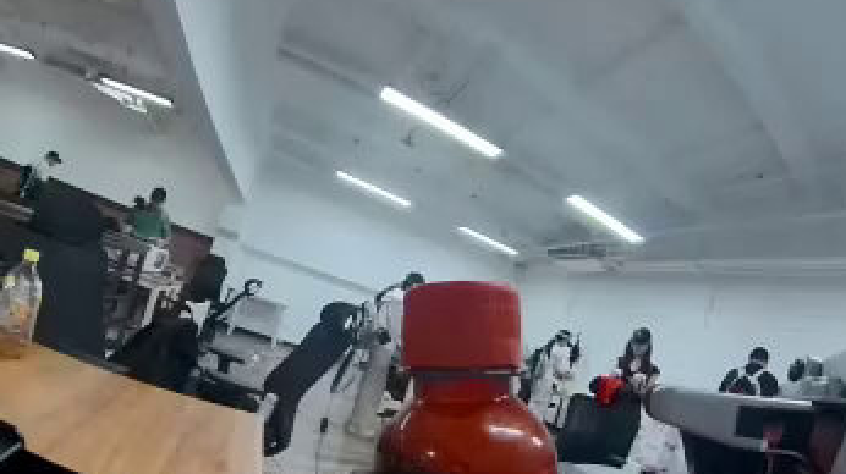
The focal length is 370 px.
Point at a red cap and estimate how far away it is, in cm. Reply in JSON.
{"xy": [463, 328], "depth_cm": 9.5}
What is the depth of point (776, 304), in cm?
397.8
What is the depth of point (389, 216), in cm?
631.5
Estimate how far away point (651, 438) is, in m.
4.397
